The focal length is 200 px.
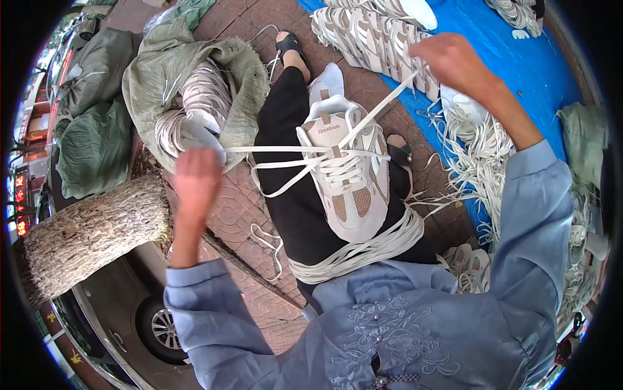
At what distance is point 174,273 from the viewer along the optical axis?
0.234 metres

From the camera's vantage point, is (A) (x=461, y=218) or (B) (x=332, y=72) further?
(A) (x=461, y=218)

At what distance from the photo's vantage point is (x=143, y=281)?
4.224 feet

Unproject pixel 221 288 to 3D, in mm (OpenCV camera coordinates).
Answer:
(-163, 169, 301)

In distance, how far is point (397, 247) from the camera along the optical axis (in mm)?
326

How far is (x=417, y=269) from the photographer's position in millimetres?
312

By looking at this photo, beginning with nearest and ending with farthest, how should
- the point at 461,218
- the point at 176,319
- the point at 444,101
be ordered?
the point at 176,319 → the point at 444,101 → the point at 461,218

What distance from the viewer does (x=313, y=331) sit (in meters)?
0.248

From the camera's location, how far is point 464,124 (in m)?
0.516

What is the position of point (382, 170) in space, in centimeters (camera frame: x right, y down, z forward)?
(11.8, -4.0, 32.0)

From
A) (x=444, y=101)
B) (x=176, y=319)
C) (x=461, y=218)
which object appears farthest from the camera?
(x=461, y=218)

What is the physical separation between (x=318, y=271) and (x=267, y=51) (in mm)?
749

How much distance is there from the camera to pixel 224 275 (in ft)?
1.032

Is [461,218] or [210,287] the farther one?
[461,218]

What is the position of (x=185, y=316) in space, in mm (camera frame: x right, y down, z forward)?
(-196, 189, 216)

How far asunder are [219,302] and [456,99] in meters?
0.874

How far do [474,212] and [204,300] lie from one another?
36.16 inches

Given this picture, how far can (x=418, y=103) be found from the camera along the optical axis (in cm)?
56.2

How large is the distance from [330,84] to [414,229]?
0.512m

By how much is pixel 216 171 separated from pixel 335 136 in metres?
0.186

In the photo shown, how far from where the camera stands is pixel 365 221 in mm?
284

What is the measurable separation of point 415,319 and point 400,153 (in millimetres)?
519
